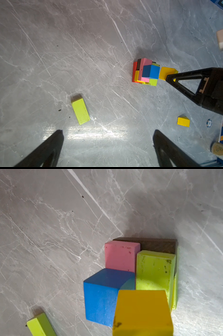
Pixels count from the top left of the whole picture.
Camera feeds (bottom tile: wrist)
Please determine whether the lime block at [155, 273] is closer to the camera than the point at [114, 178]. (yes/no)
yes
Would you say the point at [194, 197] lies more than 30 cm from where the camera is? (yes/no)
no
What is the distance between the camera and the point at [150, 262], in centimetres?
12.4 cm or so.
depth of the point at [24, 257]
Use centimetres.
It's 27.6 cm away.
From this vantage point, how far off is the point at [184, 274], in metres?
I'd say 0.155 m.
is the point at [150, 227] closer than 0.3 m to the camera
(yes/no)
yes
